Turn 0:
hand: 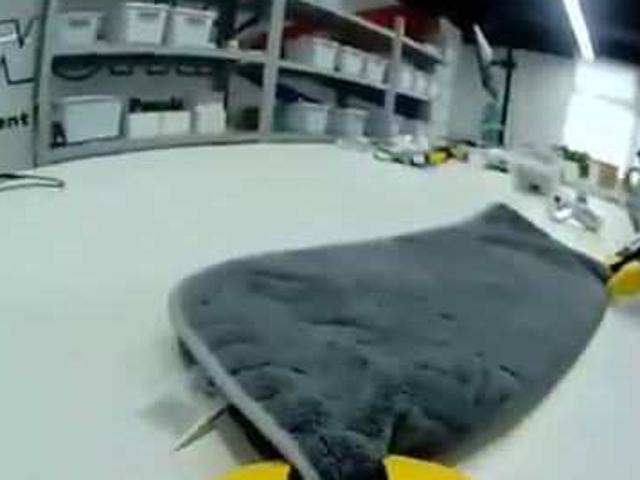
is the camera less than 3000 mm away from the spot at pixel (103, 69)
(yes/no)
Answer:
yes
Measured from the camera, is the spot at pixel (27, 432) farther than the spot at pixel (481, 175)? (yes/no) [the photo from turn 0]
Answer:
no
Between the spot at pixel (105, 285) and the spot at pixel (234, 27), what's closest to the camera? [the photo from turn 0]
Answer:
spot at pixel (105, 285)
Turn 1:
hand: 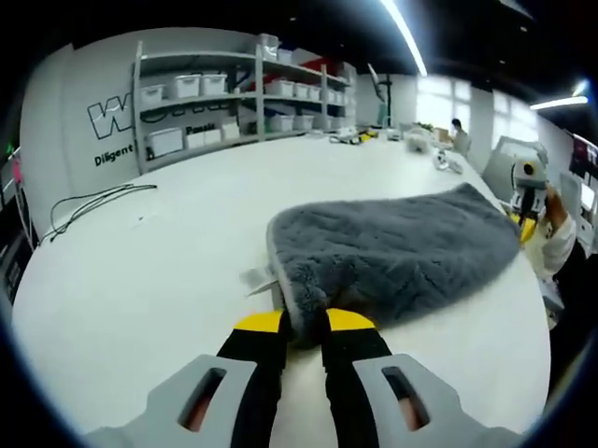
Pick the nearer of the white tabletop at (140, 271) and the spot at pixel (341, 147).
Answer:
white tabletop at (140, 271)
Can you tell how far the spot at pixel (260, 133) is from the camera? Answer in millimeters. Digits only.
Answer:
2295
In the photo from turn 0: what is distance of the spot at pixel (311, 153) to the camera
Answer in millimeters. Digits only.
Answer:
1094
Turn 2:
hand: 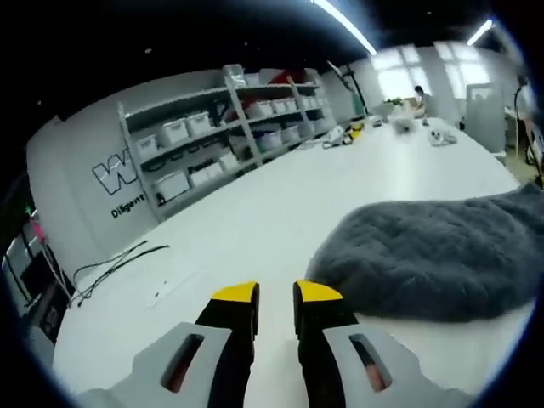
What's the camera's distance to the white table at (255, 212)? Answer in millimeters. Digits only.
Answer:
439
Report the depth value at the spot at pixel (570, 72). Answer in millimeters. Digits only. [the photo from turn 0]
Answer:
4419
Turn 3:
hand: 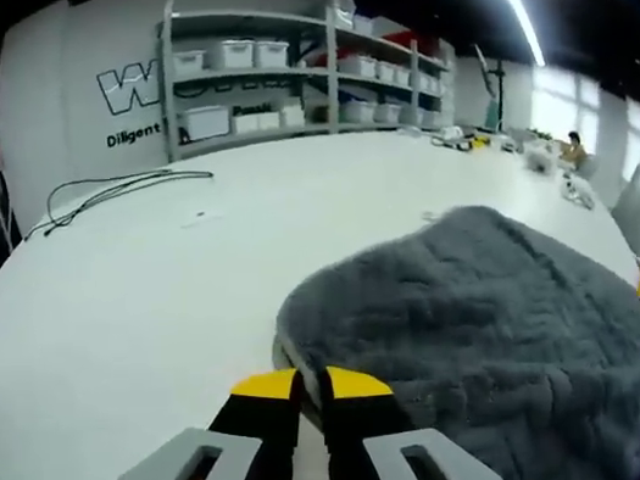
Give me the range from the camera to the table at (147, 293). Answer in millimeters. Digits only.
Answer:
179
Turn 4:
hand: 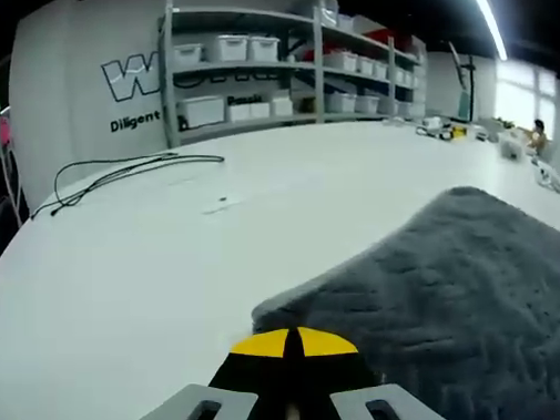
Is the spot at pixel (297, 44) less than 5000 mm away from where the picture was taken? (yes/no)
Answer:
yes
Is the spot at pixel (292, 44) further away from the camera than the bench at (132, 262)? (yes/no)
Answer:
yes
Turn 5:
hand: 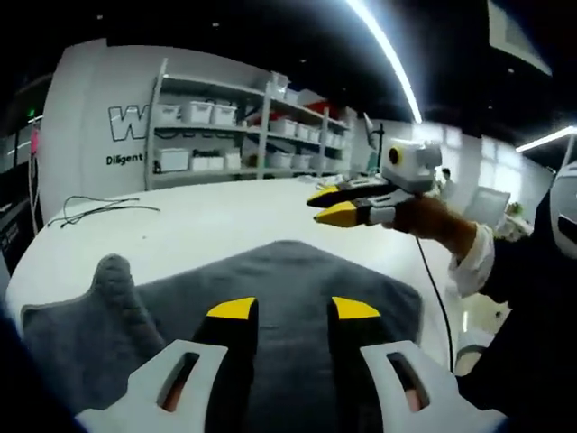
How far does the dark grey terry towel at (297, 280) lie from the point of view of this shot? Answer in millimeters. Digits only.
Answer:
298
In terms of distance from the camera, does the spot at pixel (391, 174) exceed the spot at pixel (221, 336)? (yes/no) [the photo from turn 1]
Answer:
yes
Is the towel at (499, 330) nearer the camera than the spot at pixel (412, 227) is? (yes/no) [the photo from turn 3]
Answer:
yes
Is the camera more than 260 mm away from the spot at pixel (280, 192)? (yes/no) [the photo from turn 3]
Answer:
yes
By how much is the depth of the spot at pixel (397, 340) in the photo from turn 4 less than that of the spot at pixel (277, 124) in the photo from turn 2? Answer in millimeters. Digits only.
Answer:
3566
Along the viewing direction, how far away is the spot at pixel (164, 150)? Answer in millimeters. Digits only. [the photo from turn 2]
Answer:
1583
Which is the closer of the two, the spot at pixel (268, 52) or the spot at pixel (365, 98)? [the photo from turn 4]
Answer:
spot at pixel (268, 52)
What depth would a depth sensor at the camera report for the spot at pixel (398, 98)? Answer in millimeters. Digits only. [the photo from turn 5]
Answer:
3630
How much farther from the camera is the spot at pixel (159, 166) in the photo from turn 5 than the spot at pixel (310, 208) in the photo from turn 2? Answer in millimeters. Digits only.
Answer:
1510
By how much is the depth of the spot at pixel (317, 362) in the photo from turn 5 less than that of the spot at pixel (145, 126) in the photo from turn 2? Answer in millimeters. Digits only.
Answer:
1666
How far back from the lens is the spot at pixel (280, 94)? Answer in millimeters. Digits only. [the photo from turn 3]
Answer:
2525
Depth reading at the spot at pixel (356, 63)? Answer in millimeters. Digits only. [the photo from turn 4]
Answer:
2525
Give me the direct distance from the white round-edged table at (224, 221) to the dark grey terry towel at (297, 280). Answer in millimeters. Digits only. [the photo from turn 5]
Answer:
312
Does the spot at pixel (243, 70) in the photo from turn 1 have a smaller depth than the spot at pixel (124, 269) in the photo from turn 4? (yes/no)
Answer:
no
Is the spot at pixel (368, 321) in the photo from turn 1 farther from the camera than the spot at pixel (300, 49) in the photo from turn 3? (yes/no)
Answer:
no
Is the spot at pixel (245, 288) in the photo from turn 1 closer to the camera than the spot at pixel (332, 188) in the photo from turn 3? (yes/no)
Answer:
yes
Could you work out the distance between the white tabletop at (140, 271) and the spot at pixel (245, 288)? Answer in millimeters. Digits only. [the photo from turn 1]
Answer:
134
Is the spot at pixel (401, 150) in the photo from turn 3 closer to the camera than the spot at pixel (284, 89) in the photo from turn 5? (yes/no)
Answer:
yes
